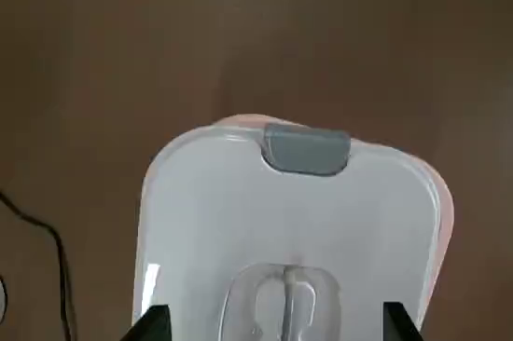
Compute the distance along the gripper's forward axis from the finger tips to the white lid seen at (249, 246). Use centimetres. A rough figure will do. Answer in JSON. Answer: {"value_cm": 13}
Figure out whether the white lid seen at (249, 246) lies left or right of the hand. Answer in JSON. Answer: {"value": "left"}
